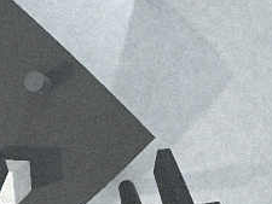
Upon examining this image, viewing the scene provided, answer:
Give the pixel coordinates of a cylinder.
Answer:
[38,82]

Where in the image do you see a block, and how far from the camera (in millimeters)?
[12, 185], 297 millimeters

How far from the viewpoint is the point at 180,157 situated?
1.24m

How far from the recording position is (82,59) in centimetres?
118.4

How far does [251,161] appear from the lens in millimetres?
1301

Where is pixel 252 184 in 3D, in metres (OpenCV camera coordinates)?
(0.776, 0.511, 1.299)

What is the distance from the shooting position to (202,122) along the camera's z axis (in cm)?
126.1

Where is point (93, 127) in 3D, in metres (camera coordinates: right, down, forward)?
(-0.076, 0.046, 0.403)

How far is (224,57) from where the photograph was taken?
4.266 ft

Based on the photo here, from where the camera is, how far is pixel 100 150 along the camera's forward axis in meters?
0.40

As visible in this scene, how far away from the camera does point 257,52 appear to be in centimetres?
133.9

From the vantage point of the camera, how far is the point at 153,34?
124.4 cm
